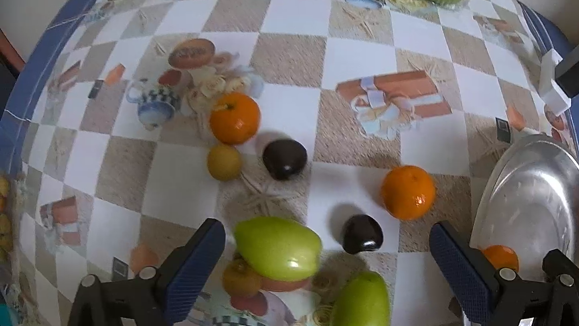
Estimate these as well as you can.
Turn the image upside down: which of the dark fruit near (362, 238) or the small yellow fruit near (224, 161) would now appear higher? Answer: The dark fruit.
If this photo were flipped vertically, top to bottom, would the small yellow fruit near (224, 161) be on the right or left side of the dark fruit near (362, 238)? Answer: Left.
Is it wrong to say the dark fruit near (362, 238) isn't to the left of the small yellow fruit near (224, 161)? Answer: No.
